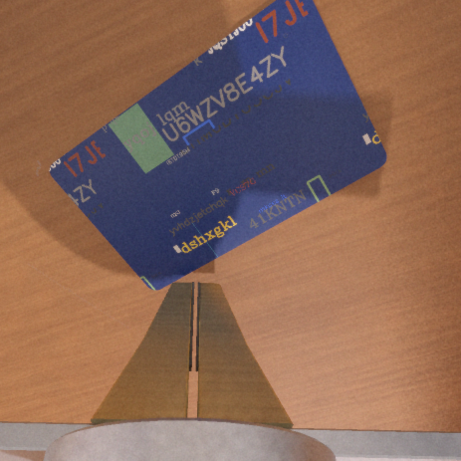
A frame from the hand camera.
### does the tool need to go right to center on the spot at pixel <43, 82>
No.

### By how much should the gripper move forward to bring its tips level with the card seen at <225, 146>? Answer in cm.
1.9cm.

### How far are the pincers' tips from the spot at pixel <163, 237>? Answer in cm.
2.0cm.

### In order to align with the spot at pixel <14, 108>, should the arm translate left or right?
Left.

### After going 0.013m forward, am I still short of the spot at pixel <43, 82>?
Yes.

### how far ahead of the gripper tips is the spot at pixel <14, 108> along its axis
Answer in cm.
2.5cm.

